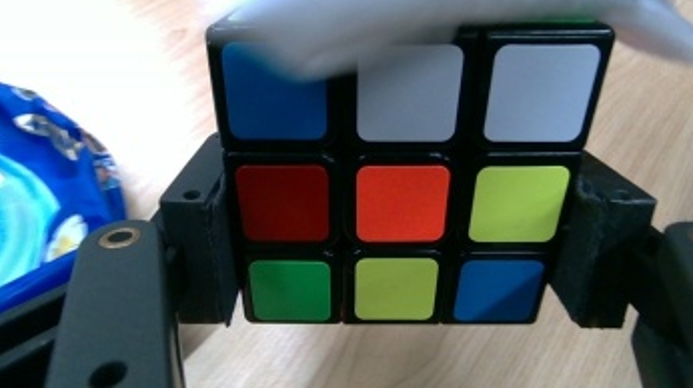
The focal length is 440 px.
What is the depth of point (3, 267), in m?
0.152
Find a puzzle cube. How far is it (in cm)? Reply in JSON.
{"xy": [409, 175], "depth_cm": 7.3}
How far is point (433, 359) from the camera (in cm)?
14.0
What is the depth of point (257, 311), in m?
0.085
